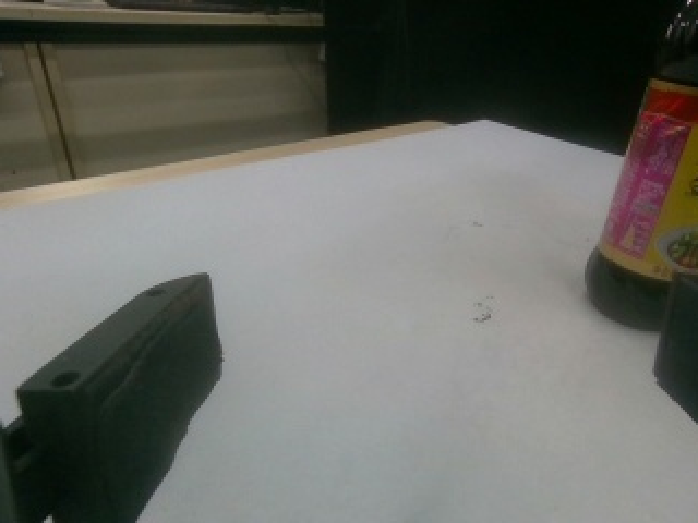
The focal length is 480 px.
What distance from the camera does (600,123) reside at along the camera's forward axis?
2.903ft

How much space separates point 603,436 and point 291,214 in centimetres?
26.9

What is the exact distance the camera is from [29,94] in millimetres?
1238

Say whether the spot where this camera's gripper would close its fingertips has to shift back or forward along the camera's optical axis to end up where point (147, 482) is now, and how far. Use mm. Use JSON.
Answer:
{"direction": "back", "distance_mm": 44}

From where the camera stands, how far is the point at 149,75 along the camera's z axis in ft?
4.676

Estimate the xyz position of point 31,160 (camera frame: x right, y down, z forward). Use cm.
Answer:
(-82.1, -26.4, 129.7)

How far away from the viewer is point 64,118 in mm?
1320

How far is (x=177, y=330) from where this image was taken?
7.6 centimetres

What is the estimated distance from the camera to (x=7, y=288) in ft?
0.930

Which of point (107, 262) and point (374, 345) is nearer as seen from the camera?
point (374, 345)

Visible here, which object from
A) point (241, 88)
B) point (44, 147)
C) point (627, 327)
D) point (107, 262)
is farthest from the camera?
point (241, 88)

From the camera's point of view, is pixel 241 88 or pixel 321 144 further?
pixel 241 88

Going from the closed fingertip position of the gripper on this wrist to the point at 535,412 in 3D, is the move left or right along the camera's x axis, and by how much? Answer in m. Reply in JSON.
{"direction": "right", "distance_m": 0.064}

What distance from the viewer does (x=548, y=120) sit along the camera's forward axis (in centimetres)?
98.9

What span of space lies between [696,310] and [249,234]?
30.4cm

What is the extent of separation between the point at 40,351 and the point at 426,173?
36.2 centimetres

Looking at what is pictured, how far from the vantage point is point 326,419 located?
0.201 meters

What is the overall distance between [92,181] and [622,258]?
0.459 m

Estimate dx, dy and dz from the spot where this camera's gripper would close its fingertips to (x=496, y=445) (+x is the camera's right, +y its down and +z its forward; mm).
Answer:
(41, 68, 77)

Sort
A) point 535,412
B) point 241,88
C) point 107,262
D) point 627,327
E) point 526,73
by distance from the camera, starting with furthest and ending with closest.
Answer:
point 241,88 > point 526,73 > point 107,262 > point 627,327 > point 535,412

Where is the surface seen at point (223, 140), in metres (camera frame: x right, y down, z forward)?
(-0.428, -0.419, 1.677)

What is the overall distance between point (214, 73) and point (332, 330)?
1.513 m

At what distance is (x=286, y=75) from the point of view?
174.8 cm

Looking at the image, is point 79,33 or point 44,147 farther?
point 44,147

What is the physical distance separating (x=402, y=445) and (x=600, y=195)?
0.376 metres

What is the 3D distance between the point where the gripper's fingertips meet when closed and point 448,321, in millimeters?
159

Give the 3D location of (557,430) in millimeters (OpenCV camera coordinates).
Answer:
(90, 73, 196)
